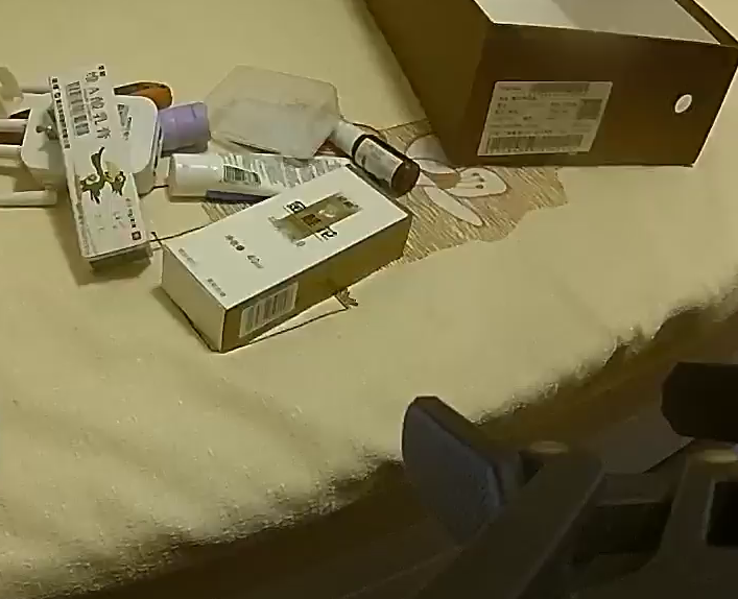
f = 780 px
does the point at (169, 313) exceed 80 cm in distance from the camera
no
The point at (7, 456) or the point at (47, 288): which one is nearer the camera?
the point at (7, 456)
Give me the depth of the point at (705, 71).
about 56.9 cm
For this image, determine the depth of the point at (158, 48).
about 61.8 cm
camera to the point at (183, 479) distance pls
about 37.1 cm
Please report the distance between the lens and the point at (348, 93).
about 61.9 cm
